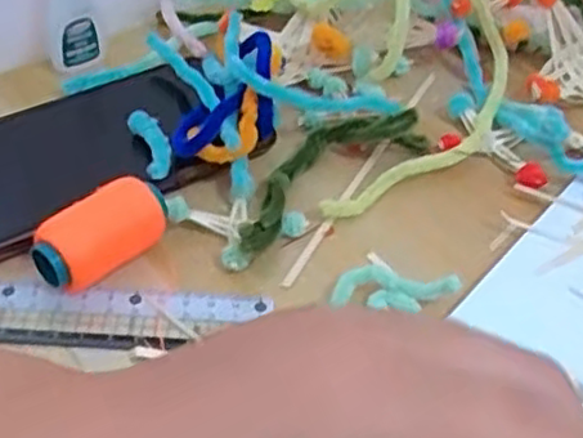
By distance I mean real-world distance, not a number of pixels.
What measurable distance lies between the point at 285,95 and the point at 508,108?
4.61 inches

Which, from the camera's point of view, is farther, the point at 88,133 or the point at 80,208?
the point at 88,133

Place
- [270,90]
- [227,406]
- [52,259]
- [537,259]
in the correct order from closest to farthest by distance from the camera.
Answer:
[227,406]
[52,259]
[537,259]
[270,90]

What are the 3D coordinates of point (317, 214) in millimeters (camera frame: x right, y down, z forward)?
(11, -2, 359)

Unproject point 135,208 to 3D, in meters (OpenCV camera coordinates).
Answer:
(-0.063, -0.004, 0.329)

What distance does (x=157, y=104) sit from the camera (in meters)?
0.436

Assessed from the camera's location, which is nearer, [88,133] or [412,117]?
[412,117]

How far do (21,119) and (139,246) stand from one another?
0.342 ft

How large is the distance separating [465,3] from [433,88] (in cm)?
4.9

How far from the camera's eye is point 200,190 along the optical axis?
0.377m

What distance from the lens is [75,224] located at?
32.1cm

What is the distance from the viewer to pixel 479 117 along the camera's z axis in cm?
40.7

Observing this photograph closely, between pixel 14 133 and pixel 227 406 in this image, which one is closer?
pixel 227 406

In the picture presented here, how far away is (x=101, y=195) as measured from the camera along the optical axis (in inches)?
12.96

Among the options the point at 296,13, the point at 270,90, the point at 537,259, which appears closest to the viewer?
the point at 537,259

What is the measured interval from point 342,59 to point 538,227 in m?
0.148

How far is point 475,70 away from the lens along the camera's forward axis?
0.440m

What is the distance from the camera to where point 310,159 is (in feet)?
1.276

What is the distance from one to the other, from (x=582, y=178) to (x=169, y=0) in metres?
0.240

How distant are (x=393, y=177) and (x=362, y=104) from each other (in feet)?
0.138

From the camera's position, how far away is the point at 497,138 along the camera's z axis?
1.331ft

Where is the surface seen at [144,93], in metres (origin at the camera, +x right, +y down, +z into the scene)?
(-0.077, -0.066, 0.426)

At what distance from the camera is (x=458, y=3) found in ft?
1.424
